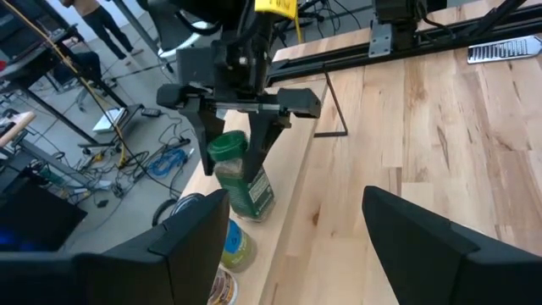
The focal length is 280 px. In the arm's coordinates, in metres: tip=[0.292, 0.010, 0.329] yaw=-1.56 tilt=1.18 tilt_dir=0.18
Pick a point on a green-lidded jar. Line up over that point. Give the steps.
Green-lidded jar: at (239, 175)
Spot straight below the gripper: below the image
Error right in the image ~ -0.094 m
Error up in the image ~ 0.132 m
Image right, in the arm's axes = (cos(yaw), sin(yaw)) = (cos(-1.56), sin(-1.56)) = (0.011, -1.000)
Image up, in the arm's axes = (-sin(yaw), cos(yaw)) = (1.000, 0.011)
Move = error right * image right + error up * image up = -0.094 * (0.011, -1.000) + 0.132 * (1.000, 0.011) = (0.131, 0.095) m
Goal = tip + move = (0.292, 0.010) + (0.131, 0.095) = (0.423, 0.105) m
Length of the move = sqrt(0.131**2 + 0.095**2) = 0.162 m
Already lined up (within 0.02 m)? 0.162 >= 0.02, so no
